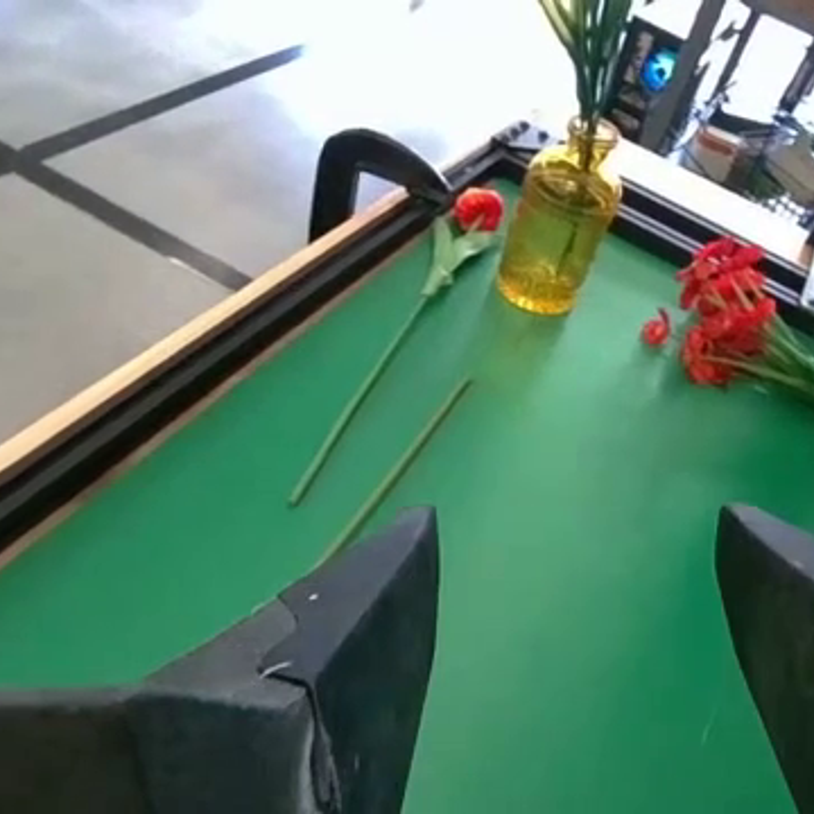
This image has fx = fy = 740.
1. left/right distance from the fingertips to the loose stem near <403, 464>
I need it in metres.
Left by 0.069 meters.
2. 0.1 meters forward along the gripper axis — would that still leave it short of the loose stem near <403, 464>? True or false?
True.
